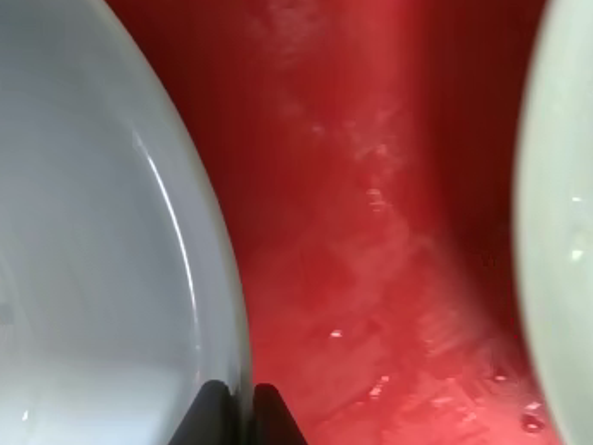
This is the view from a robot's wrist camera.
How far into the scene is the spot at pixel (83, 200), counting from the camera? about 0.100 m
How far from the camera would you say the spot at pixel (55, 234) is? about 0.102 m
How far off is the spot at pixel (382, 160) from whoever took this picture? about 0.098 m
Could you work out the distance between the spot at pixel (83, 200) and the spot at pixel (545, 268)? about 0.082 m
For this image, determine the depth of the spot at pixel (122, 2). about 0.093 m
Not the pixel distance, the real one: how far is the spot at pixel (122, 2) from the spot at pixel (55, 234)? about 0.045 m
From this vantage point, how far off is the spot at pixel (454, 158)? about 0.098 m
